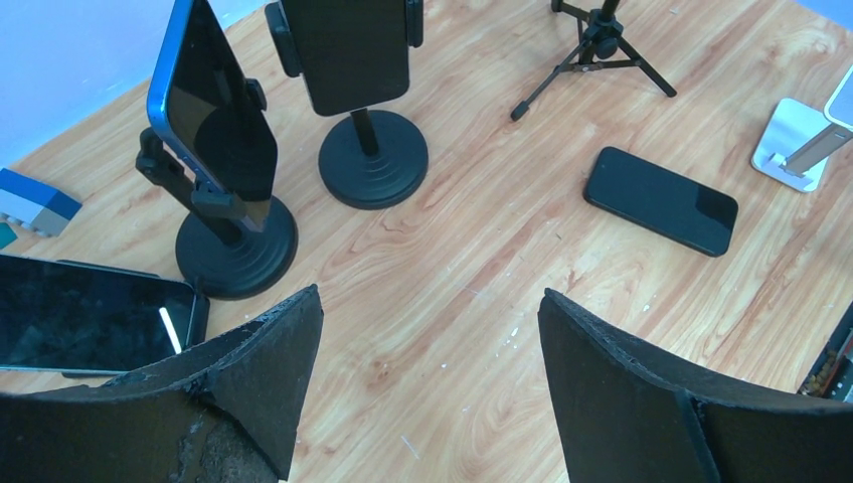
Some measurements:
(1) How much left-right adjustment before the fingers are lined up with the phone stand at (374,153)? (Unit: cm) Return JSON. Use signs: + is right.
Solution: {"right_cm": -5.9}
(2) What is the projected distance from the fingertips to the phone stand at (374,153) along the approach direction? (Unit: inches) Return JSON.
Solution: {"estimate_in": 10.4}
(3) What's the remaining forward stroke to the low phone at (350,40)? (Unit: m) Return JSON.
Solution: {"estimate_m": 0.178}
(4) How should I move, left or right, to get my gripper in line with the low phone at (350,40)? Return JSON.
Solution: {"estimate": "left"}
